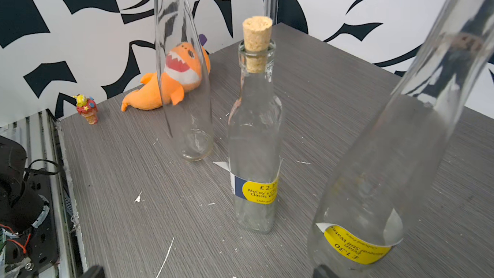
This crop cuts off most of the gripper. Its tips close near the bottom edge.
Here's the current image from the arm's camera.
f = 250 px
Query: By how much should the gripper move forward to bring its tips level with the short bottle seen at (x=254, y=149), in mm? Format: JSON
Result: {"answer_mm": 148}
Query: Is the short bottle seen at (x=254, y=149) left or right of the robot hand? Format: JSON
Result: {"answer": "right"}
